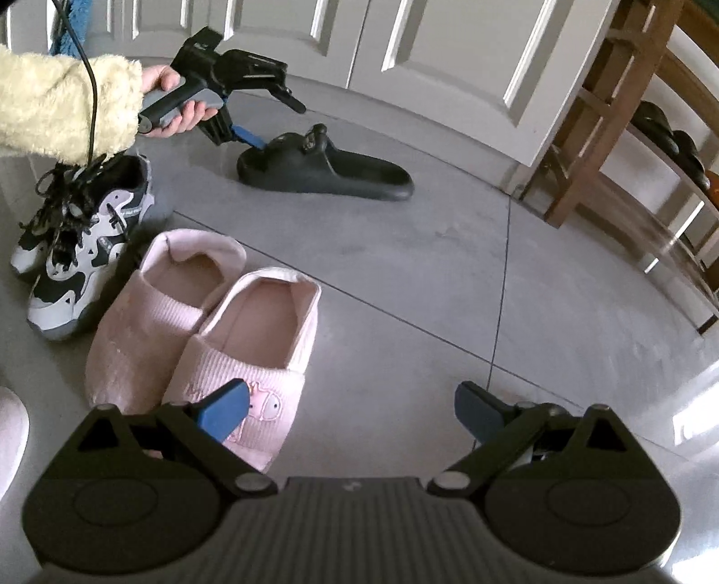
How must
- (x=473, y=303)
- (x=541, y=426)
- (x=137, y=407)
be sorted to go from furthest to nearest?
(x=473, y=303) → (x=137, y=407) → (x=541, y=426)

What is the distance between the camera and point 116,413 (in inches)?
2.71

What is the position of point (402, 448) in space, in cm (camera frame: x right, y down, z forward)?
(4.0, 14.4, 28.7)

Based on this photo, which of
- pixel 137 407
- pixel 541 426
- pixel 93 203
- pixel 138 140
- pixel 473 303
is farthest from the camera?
pixel 138 140

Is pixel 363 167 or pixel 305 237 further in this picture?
pixel 363 167

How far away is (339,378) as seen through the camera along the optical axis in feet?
1.05

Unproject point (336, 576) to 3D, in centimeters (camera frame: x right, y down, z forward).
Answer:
(-0.3, 3.8, 3.3)

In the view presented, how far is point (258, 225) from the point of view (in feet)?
1.38

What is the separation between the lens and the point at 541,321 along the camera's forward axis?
0.43 meters

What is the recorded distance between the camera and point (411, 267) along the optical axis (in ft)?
1.42

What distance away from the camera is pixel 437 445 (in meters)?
0.29

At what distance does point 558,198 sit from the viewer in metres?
0.59

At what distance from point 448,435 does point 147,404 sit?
0.27 metres

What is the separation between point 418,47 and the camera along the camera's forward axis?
0.49 metres

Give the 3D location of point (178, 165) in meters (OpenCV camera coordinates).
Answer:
(-0.294, -0.208, 0.467)

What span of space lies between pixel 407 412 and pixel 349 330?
0.344 ft

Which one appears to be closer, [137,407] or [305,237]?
[137,407]

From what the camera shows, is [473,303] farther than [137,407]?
Yes

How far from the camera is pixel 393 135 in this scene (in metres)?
0.66

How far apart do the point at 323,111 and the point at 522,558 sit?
31.09 inches

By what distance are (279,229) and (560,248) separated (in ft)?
1.69

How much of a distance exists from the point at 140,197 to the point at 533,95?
622 mm

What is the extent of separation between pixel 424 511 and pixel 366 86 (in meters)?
0.70
